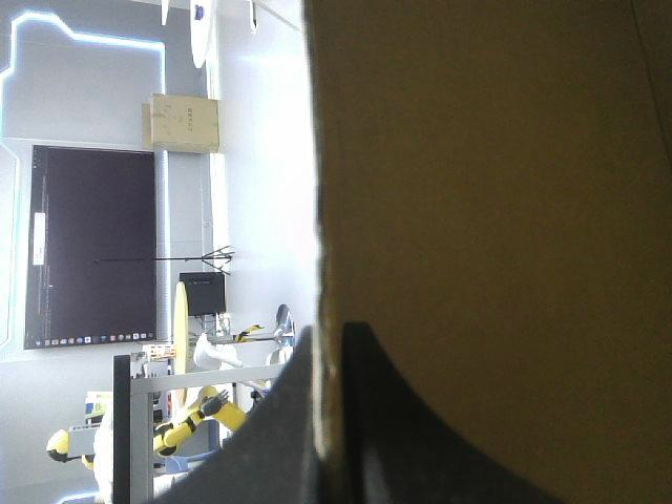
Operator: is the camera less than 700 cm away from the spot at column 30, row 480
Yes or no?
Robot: yes
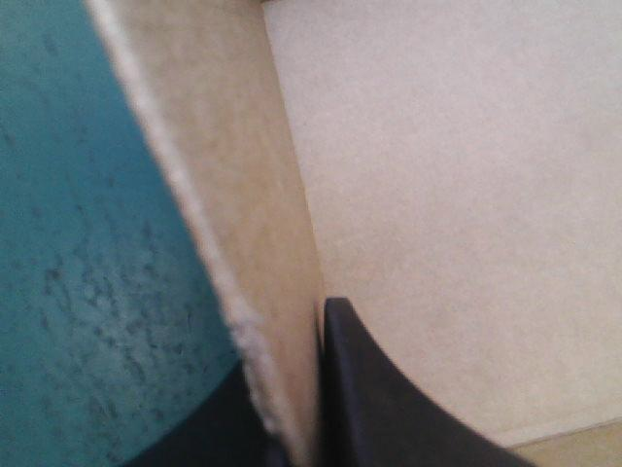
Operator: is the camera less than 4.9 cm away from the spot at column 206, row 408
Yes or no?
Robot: no
